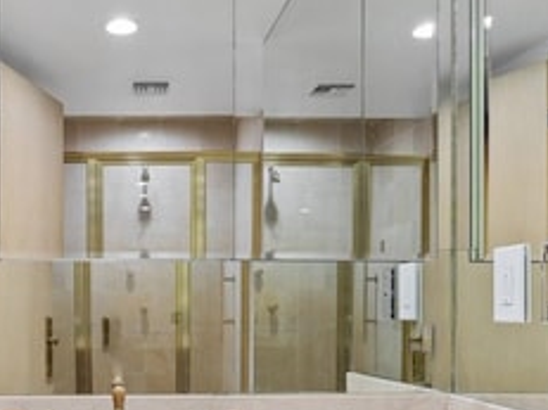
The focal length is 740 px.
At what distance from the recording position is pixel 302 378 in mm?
1666

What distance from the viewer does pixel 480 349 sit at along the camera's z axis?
65.5 inches

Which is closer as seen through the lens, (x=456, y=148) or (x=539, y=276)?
(x=539, y=276)

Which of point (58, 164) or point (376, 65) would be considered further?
point (376, 65)

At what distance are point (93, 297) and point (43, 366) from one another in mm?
188

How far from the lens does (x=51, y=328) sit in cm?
155

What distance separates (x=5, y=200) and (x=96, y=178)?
0.20 metres

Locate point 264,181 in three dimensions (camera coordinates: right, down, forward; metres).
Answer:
(-0.03, -0.05, 1.70)

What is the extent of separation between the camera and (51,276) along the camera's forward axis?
1.55 m

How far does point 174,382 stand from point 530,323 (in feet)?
2.36

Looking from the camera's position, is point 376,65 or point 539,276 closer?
point 539,276

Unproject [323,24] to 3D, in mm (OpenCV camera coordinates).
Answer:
(97, -403, 1834)

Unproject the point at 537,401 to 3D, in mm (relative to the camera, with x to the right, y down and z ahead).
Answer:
(480, 375, 1475)

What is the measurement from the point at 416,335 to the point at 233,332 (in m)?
0.43

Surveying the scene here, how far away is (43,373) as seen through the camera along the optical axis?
1.53 meters

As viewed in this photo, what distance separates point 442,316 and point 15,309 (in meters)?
0.96

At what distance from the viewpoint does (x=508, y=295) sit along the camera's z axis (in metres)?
1.61

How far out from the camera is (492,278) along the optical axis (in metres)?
1.66

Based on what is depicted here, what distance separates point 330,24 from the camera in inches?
72.5

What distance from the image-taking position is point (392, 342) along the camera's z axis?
1.76 m

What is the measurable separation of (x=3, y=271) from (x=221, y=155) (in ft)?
1.78
